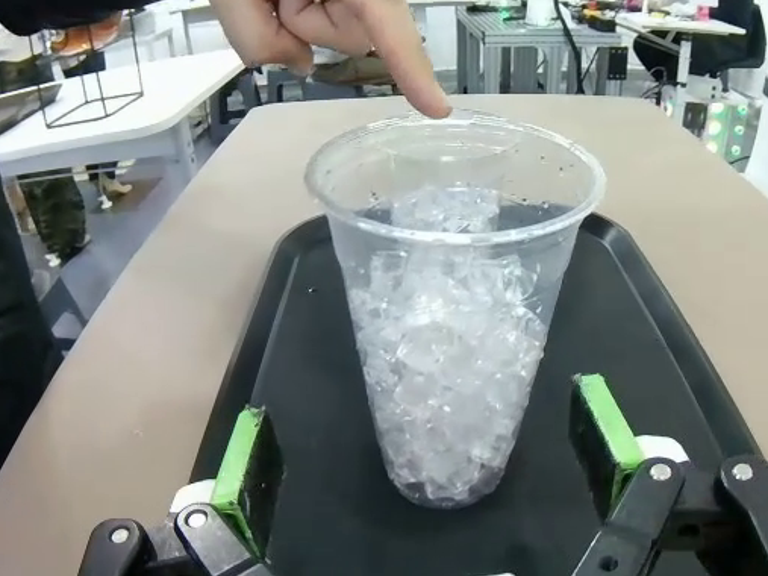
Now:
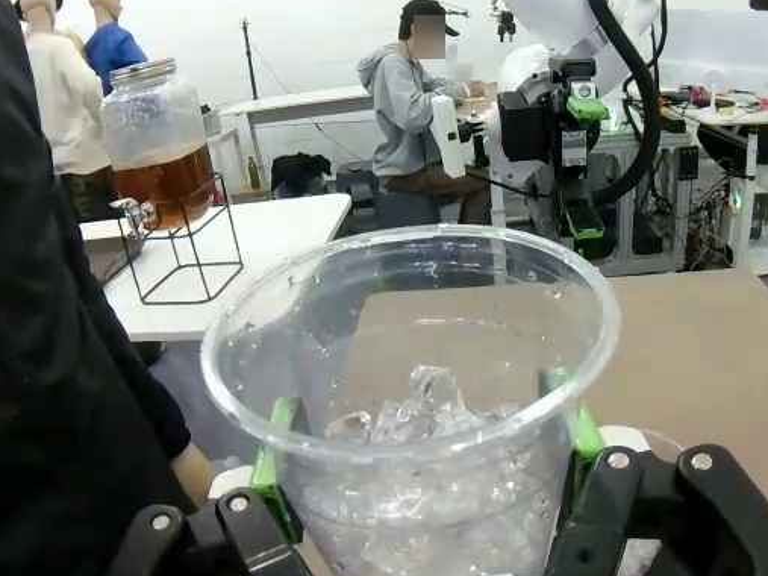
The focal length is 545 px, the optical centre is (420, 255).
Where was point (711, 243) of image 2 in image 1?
hidden
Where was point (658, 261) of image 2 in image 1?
hidden
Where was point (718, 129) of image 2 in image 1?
[653, 38]
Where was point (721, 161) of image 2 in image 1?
[654, 70]
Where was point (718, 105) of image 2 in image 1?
[651, 10]
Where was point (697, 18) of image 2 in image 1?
out of view
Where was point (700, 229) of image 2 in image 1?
hidden
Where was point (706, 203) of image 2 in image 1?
hidden
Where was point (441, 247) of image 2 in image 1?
moved
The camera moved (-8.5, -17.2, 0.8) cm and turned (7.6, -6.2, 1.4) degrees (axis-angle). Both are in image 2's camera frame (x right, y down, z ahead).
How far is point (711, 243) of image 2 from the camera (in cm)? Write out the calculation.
Same point in image 1: hidden, so can't triangulate
Depth ≈ 251.1 cm
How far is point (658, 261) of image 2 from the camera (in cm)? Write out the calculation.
Same point in image 1: hidden, so can't triangulate
Depth ≈ 249.0 cm
